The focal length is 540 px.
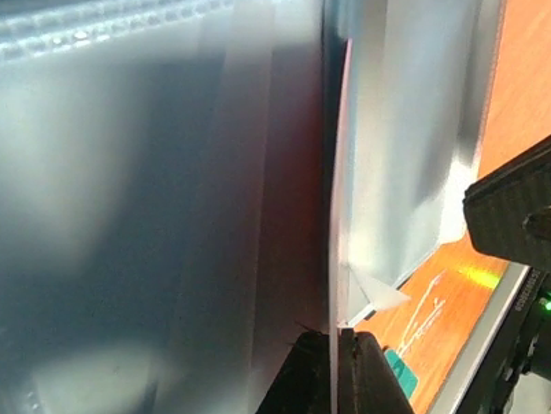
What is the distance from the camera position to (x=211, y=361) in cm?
9.2

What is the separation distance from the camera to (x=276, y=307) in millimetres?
103

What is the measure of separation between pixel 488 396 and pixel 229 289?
0.899 ft

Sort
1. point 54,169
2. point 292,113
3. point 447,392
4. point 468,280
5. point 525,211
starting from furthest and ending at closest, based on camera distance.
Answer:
point 447,392 → point 468,280 → point 525,211 → point 292,113 → point 54,169

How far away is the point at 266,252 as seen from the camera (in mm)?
95

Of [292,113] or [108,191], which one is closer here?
[108,191]

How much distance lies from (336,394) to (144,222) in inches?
1.35

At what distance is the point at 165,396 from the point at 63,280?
30mm

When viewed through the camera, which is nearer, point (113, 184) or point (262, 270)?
point (113, 184)

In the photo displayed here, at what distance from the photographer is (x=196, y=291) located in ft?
0.272

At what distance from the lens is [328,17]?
0.283 feet

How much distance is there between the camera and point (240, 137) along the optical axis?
0.260 feet

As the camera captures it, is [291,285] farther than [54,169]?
Yes

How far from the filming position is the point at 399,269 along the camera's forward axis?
14.9 cm

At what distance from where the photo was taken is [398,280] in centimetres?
15.1

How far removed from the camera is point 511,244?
12.9 centimetres

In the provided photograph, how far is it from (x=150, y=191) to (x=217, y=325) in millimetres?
30

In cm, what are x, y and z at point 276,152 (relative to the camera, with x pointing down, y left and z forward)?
(-0.9, 0.0, 8.8)

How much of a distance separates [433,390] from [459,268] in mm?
68

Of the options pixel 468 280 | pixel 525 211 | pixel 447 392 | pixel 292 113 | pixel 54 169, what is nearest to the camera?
pixel 54 169

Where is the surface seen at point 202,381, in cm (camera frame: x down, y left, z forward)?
(2.8, 1.2, 9.1)

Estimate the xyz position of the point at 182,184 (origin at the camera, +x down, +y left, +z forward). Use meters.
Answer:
(-0.003, 0.012, 0.073)

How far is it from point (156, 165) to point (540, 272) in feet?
1.052
